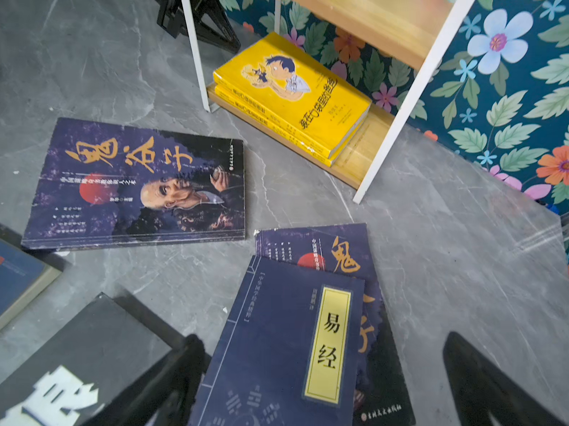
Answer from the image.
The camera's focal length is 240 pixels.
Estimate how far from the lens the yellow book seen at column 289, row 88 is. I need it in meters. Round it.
Approximately 0.38 m.
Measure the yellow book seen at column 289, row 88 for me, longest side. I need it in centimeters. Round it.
22 cm or so.
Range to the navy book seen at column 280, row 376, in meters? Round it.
Its depth is about 0.21 m.
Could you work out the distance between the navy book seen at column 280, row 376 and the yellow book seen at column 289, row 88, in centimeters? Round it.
Roughly 36 cm in a straight line.
